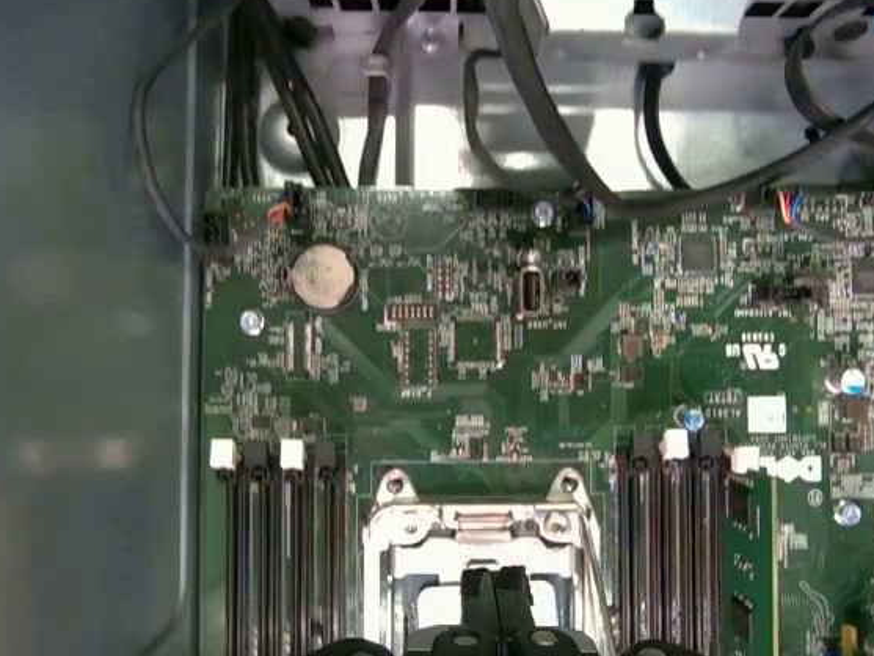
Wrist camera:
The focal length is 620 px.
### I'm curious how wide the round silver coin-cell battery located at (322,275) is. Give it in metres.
About 0.022 metres

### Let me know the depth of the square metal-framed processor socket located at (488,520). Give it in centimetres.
About 19.7 centimetres

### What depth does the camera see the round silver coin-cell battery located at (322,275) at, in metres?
About 0.198 metres

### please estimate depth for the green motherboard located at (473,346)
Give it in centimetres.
About 20.5 centimetres

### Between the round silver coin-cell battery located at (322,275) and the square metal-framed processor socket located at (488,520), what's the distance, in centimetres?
About 9.4 centimetres

